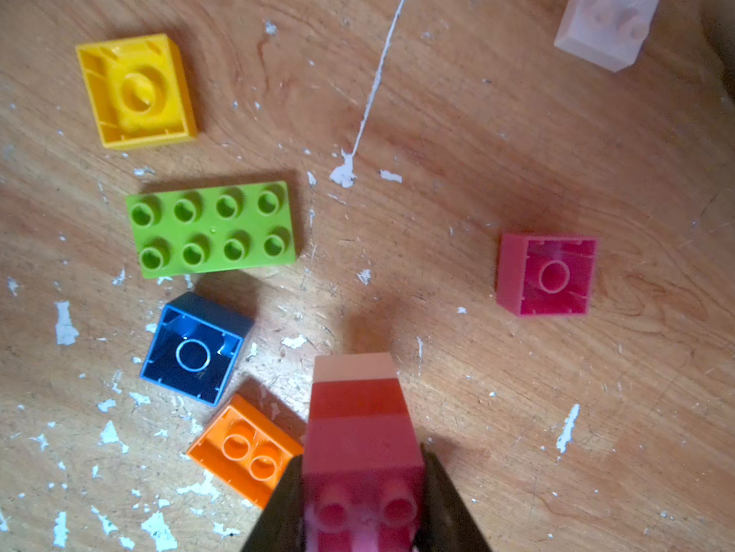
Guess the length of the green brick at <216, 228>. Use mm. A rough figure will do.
Approximately 64 millimeters.
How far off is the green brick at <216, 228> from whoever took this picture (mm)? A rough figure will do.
Approximately 135 millimeters.
